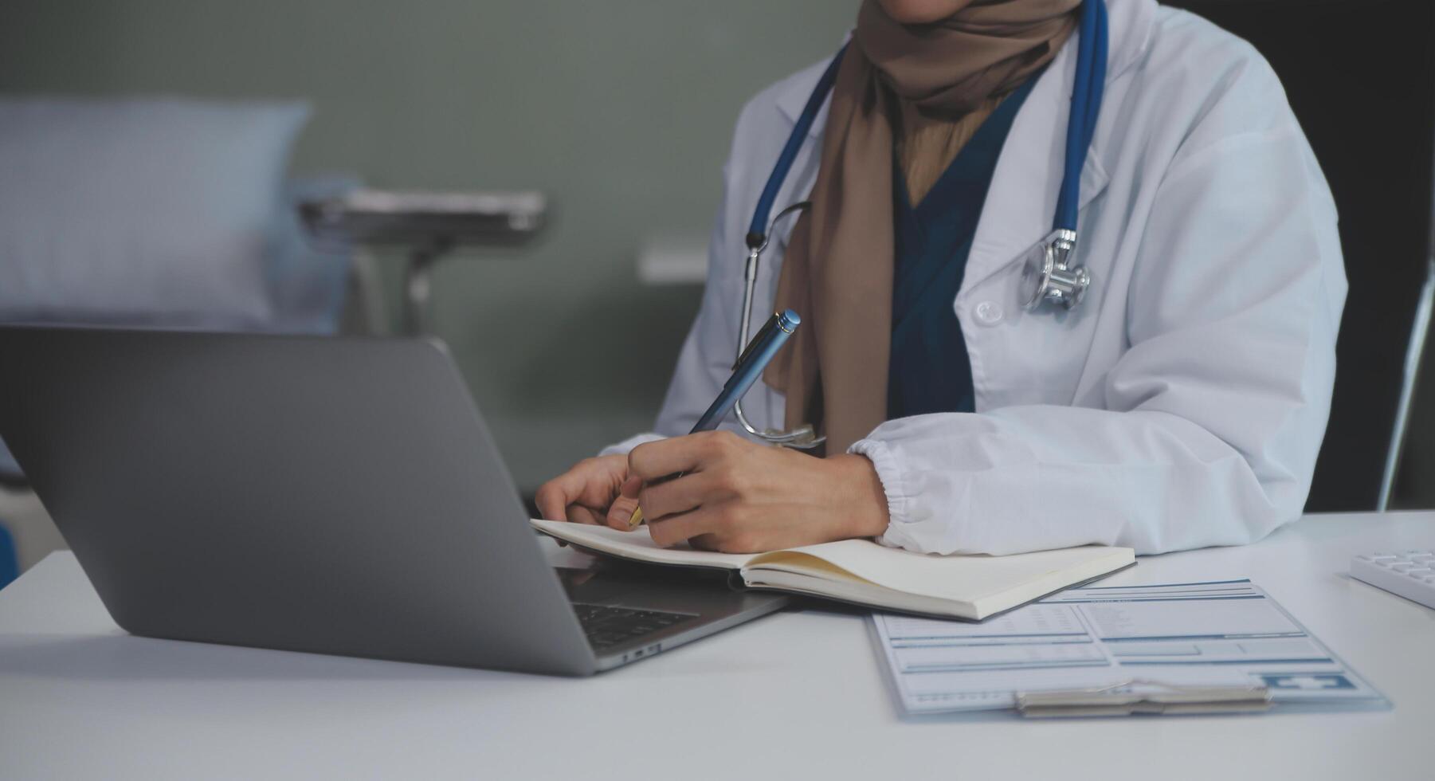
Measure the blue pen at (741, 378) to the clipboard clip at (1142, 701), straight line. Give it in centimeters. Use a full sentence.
Taking depth into account, the blue pen at (741, 378) and the clipboard clip at (1142, 701) are 31.5 cm apart.
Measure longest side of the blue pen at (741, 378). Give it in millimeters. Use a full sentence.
The true length of the blue pen at (741, 378), not its pixel size, is 141 mm.
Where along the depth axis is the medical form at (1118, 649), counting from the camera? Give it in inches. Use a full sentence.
In this image, the depth of the medical form at (1118, 649) is roughly 31.6 in.
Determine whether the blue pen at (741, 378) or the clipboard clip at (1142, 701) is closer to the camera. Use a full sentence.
Checking the blue pen at (741, 378) against the clipboard clip at (1142, 701), the one with less depth is the clipboard clip.
